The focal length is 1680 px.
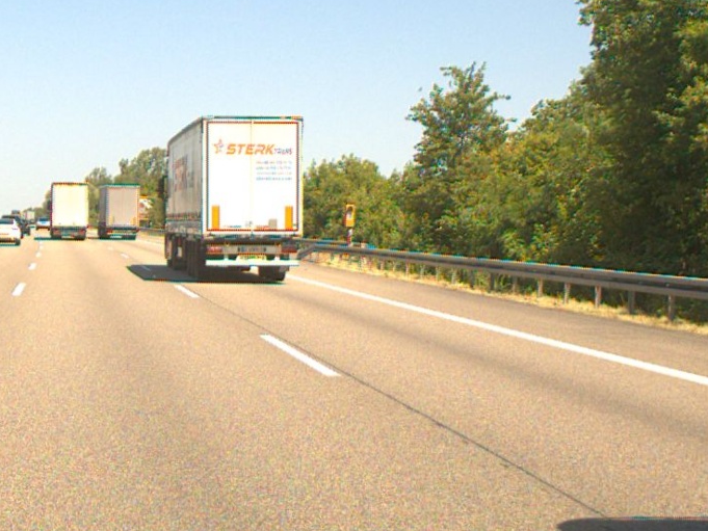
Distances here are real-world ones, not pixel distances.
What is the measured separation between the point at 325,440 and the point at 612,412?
3.27m

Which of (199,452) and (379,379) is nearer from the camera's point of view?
(199,452)

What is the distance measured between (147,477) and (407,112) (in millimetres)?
54694

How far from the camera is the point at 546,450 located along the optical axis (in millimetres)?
11669

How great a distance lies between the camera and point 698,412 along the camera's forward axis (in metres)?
14.3

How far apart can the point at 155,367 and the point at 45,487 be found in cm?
797

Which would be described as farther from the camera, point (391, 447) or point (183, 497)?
point (391, 447)

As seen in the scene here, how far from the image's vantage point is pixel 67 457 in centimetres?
1073

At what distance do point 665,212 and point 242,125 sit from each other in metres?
10.1

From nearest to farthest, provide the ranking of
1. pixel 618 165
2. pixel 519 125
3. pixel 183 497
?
pixel 183 497 < pixel 618 165 < pixel 519 125

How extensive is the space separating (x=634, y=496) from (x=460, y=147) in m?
53.7

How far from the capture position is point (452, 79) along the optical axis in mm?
63342

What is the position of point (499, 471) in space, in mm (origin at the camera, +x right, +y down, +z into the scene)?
(875, 1197, 10511)

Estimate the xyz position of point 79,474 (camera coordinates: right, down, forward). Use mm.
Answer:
(-1642, 1198, 10003)

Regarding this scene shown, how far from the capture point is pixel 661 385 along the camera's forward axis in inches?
658

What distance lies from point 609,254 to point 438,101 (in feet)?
86.9

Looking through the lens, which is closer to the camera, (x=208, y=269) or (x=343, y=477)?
(x=343, y=477)

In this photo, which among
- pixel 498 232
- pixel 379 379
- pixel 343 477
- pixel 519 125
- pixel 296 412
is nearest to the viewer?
pixel 343 477

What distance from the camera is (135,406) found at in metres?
13.6

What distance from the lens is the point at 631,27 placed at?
38006 millimetres

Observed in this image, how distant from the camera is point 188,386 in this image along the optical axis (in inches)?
606

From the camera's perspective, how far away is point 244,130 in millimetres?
41368

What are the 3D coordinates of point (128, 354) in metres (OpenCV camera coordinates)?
(-2.53, 0.97, 18.84)
